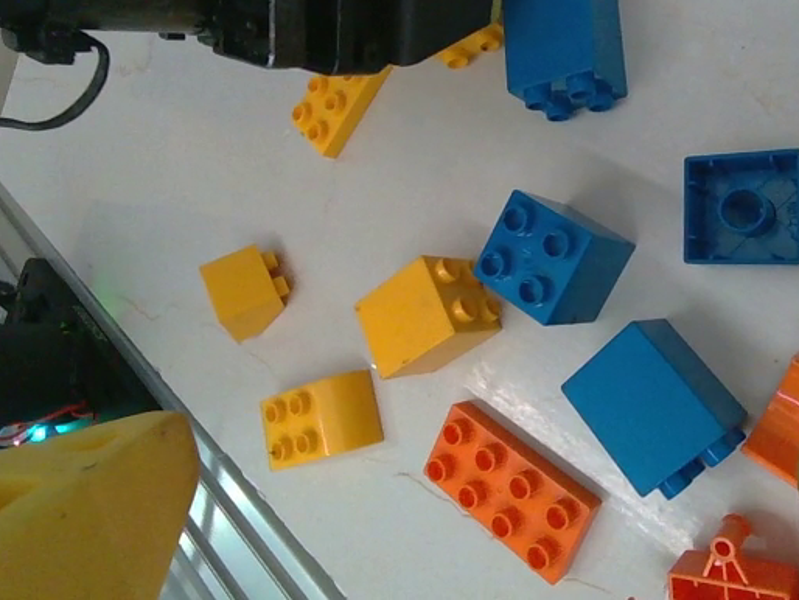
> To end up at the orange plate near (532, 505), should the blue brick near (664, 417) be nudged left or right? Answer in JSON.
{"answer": "left"}
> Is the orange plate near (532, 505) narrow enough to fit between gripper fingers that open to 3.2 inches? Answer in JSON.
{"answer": true}
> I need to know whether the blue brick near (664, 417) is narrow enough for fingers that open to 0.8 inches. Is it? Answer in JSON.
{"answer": false}
